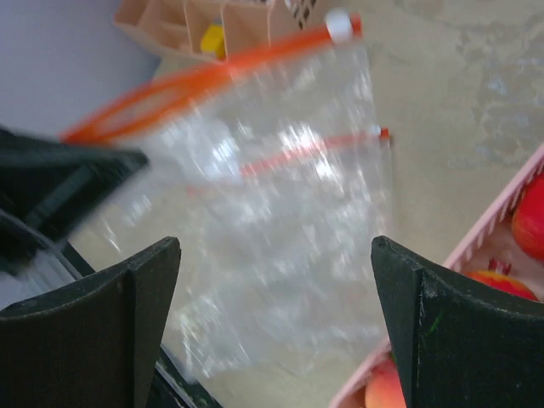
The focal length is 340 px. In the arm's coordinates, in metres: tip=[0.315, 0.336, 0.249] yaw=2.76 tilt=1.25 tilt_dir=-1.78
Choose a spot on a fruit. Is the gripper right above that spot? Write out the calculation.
Fruit: at (528, 221)
Spot straight below the gripper: (383, 285)
Offset right in the picture ≈ 0.123 m
Offset up in the picture ≈ 0.034 m
Picture right, in the arm's axes = (cos(yaw), sin(yaw)) = (cos(2.76), sin(2.76)) = (-0.928, 0.372)
Picture up, in the arm's axes = (-sin(yaw), cos(yaw)) = (-0.372, -0.928)
Move = offset right * picture right + offset up * picture up = 0.123 * (-0.928, 0.372) + 0.034 * (-0.372, -0.928) = (-0.127, 0.014) m
Target = tip + move = (0.315, 0.336) + (-0.127, 0.014) = (0.188, 0.350) m
Distance to move = sqrt((-0.127)^2 + 0.014^2) = 0.128 m
Lined up (within 0.02 m)? 0.128 >= 0.02, so no
